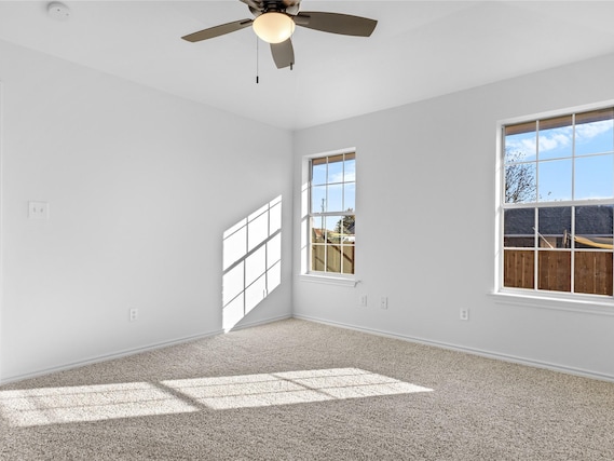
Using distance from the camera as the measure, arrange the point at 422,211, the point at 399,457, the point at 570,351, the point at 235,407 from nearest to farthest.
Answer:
the point at 399,457 < the point at 235,407 < the point at 570,351 < the point at 422,211

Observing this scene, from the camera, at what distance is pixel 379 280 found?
4394mm

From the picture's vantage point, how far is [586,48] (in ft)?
9.96

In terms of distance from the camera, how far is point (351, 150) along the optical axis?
187 inches

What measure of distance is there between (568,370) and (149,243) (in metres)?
3.71

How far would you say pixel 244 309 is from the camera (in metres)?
4.60

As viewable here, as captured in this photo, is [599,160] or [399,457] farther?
[599,160]

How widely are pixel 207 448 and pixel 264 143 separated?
3.57 m

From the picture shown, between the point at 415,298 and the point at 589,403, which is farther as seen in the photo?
the point at 415,298

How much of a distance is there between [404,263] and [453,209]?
0.75m

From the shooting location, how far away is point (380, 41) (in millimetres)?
3337

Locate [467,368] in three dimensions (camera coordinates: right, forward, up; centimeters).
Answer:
(132, 331, -113)

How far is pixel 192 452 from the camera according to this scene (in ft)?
6.47

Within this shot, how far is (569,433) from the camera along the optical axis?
226 cm

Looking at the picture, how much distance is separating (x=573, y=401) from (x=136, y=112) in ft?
13.4

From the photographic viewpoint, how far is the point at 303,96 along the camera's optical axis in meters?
4.34

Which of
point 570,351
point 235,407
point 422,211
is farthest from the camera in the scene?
point 422,211

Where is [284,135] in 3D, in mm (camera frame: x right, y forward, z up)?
(-294, 5114, 1222)

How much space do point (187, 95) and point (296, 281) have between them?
8.47 feet

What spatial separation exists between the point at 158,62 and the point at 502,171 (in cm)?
321

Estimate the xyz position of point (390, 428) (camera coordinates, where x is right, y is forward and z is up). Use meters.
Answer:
(0.47, 2.28, -1.12)

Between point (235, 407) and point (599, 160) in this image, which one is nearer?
point (235, 407)

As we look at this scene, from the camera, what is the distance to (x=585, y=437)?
7.28ft
